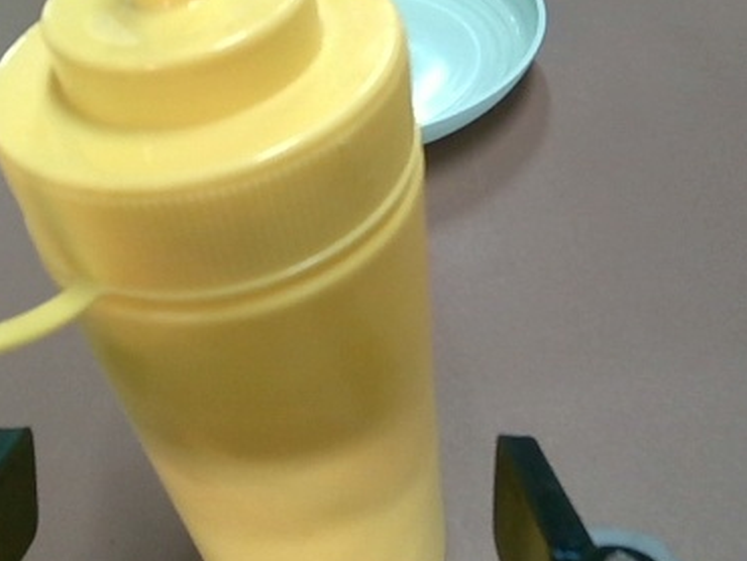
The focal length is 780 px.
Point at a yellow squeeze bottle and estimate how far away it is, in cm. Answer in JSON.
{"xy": [204, 134], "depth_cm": 9.4}
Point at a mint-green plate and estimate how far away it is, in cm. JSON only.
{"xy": [469, 5], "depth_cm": 40.7}
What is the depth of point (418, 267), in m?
0.127
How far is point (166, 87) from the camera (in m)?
0.094
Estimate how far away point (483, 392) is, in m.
0.250
